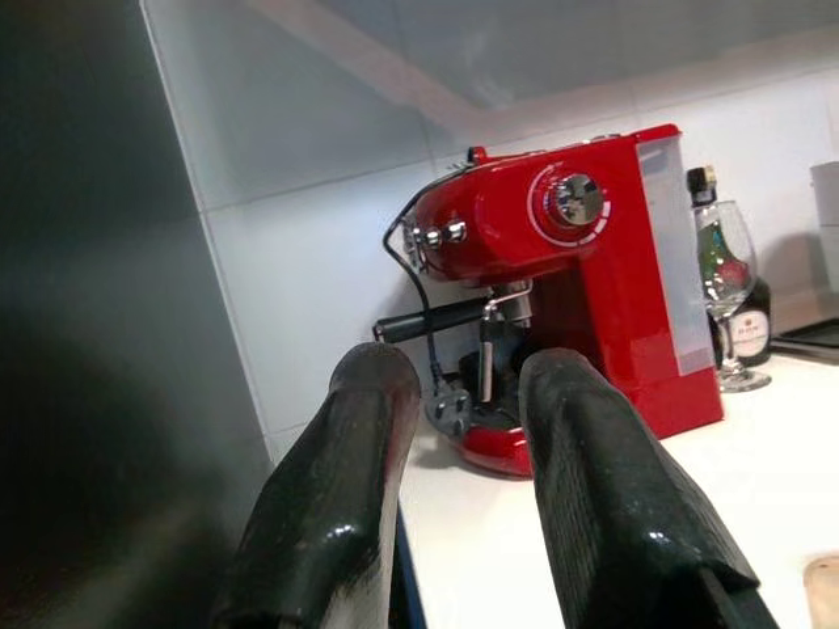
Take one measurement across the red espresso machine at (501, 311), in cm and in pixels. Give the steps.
True size ≈ 31.8 cm
Endpoints: (373, 331), (699, 281)
Apparent size = √((699 - 373)² + (331 - 281)²) = 330 px
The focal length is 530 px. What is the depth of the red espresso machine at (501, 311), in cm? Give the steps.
Distance = focal length × true size / apparent size = 530 × 31.8 / 330 = 51.1 cm
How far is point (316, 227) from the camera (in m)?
0.68
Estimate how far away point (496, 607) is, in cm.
31.9
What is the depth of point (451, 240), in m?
0.47
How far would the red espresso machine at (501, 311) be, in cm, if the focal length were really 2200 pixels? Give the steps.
Distance = focal length × true size / apparent size = 2200 × 31.8 / 330 = 212.0 cm
